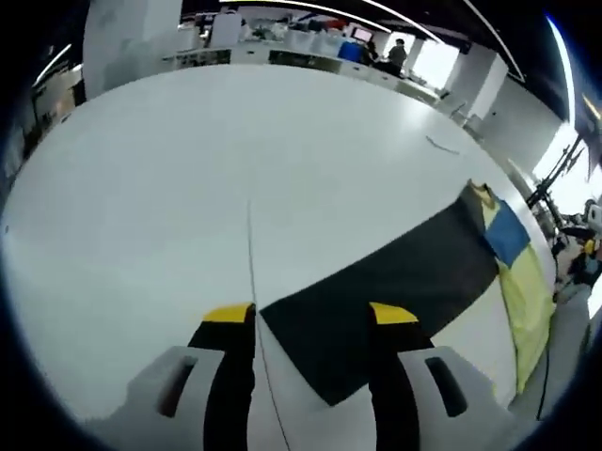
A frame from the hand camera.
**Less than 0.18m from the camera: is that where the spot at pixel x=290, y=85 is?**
No.

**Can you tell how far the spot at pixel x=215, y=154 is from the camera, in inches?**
In camera coordinates, the spot at pixel x=215, y=154 has a depth of 8in.

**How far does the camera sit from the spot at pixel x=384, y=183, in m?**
In camera coordinates, the spot at pixel x=384, y=183 has a depth of 0.25m.

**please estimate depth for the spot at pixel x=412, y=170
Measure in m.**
The spot at pixel x=412, y=170 lies at roughly 0.29m from the camera.

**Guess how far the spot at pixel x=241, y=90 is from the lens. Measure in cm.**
The camera sees the spot at pixel x=241, y=90 at a depth of 37cm.

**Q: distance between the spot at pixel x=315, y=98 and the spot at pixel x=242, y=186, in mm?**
A straight line from the spot at pixel x=315, y=98 to the spot at pixel x=242, y=186 would be 347mm long.

